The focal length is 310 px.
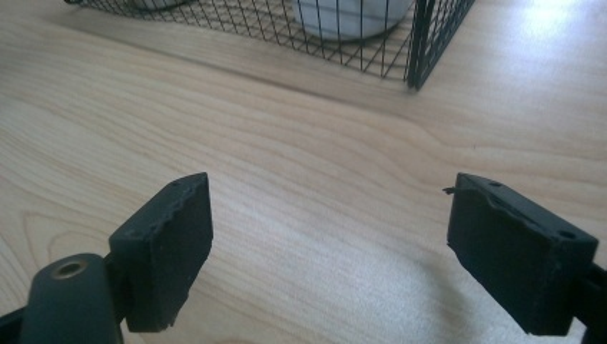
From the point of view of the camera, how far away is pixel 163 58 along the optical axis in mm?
237

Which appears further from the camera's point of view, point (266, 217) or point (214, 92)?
point (214, 92)

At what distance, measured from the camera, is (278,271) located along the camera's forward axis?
122mm

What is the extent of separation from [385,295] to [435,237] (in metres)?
0.03

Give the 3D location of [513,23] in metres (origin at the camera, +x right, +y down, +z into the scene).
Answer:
(0.136, -0.096, 0.200)

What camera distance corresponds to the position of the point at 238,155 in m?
0.16

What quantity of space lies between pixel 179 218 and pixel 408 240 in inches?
3.46

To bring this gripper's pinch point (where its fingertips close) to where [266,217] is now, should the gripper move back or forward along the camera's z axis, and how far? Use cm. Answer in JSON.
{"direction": "forward", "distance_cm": 2.5}

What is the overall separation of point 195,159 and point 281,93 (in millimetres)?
65

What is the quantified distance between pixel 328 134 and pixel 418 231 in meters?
0.07

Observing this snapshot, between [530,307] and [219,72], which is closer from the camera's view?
[530,307]

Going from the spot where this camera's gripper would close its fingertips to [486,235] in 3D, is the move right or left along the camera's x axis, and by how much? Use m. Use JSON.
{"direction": "right", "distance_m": 0.038}

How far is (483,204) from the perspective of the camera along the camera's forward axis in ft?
0.26

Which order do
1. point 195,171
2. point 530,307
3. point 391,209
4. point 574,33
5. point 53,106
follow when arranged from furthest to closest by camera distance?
point 53,106 > point 574,33 > point 195,171 > point 391,209 > point 530,307

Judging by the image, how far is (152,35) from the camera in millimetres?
265

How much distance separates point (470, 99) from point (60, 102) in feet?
0.88

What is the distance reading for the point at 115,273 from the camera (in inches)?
2.41

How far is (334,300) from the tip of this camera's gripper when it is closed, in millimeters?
40

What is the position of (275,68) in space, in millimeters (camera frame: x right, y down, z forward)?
(-18, -69, 207)

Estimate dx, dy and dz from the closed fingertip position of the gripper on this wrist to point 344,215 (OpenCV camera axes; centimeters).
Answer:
(0.9, 1.2, 2.1)

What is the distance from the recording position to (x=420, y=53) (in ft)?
0.52

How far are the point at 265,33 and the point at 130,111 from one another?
11.2cm

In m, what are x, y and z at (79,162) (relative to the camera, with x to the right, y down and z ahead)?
(-0.128, -0.005, 0.177)

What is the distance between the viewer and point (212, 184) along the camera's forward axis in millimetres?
154

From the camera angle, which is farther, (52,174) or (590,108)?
(52,174)

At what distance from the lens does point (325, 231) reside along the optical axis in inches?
5.13

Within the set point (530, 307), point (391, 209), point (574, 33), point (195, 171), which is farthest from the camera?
point (574, 33)
